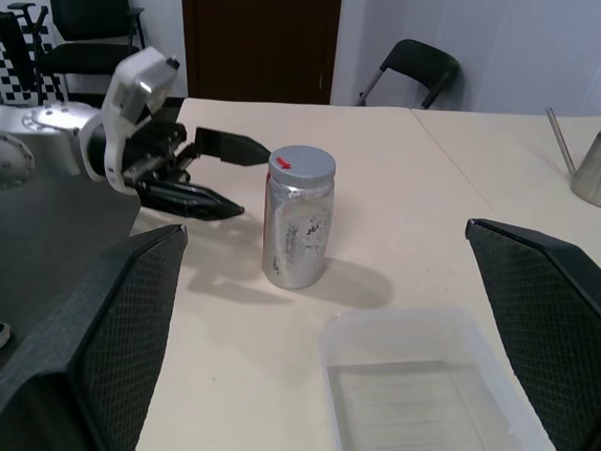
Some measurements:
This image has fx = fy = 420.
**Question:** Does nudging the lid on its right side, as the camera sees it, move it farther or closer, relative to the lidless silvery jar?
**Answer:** closer

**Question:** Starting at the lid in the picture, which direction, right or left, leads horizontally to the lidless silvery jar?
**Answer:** left

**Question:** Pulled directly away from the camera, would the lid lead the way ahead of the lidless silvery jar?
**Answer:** no

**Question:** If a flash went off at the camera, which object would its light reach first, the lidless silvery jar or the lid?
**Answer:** the lid

